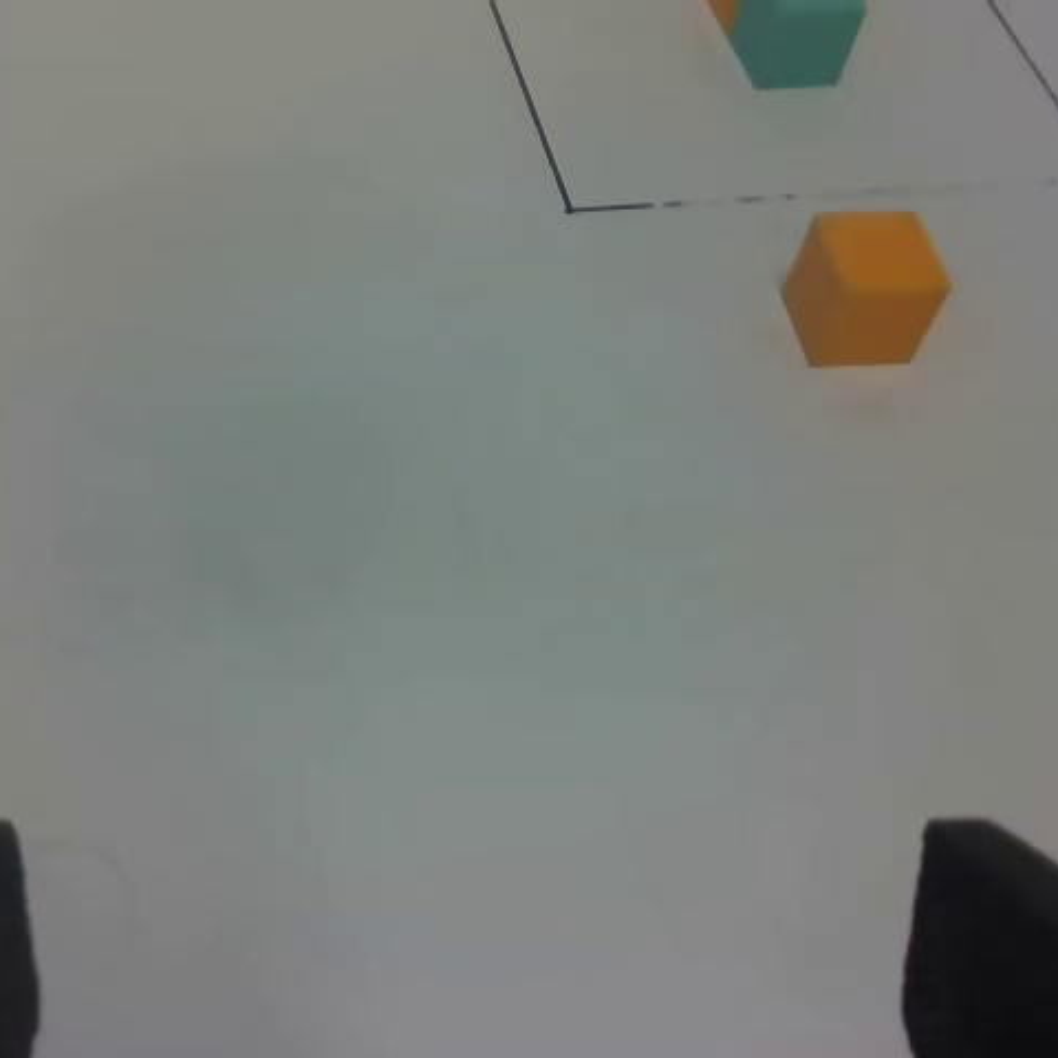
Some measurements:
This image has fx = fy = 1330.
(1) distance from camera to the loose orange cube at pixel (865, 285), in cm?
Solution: Maybe 46.6 cm.
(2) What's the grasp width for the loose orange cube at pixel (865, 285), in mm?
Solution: 59 mm
